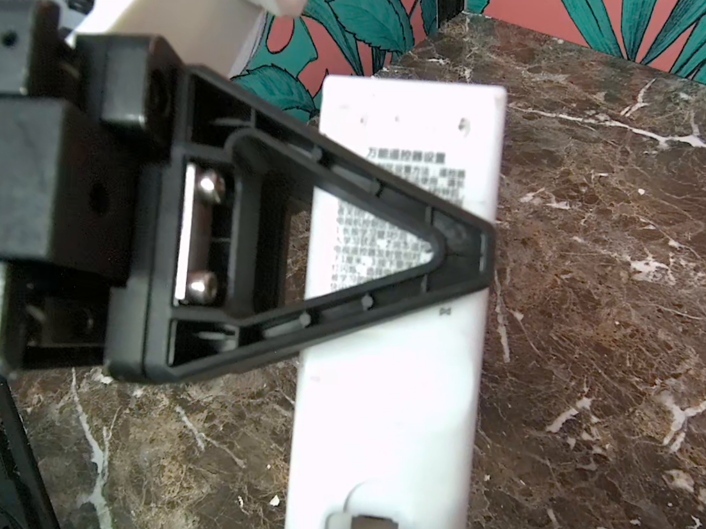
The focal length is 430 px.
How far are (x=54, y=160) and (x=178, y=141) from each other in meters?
0.03

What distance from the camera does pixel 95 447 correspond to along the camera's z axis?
339 mm

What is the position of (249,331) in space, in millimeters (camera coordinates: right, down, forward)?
(-24, 15, 98)

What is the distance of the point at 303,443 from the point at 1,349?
6.6 centimetres

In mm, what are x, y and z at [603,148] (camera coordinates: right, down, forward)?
(252, -107, 445)

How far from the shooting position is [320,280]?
11.4 cm

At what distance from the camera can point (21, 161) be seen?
0.08 m

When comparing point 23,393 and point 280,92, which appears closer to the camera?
point 23,393

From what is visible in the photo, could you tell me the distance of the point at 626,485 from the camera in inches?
10.13

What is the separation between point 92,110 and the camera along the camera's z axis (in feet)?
0.29

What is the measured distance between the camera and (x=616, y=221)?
38.6 cm

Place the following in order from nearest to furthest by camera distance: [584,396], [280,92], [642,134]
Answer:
1. [584,396]
2. [642,134]
3. [280,92]

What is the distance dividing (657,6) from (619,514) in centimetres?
51.7

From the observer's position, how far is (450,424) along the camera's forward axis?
10.6 cm

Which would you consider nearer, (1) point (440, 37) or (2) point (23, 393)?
(2) point (23, 393)

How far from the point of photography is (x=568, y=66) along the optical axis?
537mm

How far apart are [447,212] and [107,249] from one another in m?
0.07

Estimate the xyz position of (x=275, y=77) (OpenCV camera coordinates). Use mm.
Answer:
(-98, -218, 577)

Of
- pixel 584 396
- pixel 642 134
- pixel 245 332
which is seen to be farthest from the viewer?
pixel 642 134

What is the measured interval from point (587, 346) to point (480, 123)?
0.876 feet

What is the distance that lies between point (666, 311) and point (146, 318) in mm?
369

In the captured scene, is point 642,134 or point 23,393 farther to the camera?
point 642,134

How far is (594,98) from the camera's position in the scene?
1.616ft
